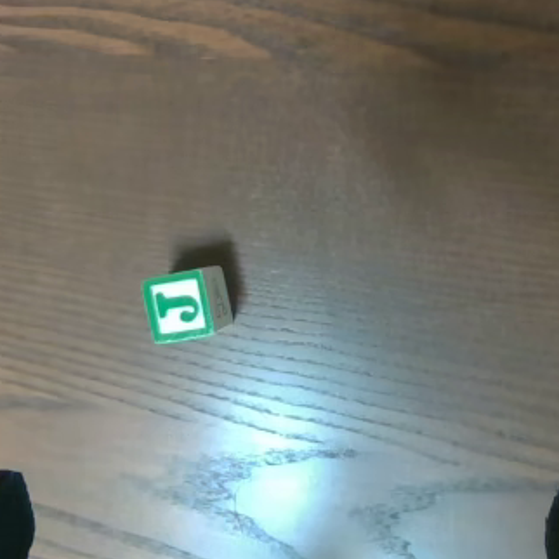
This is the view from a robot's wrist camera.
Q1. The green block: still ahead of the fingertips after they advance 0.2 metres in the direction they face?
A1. no

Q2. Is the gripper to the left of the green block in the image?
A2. no

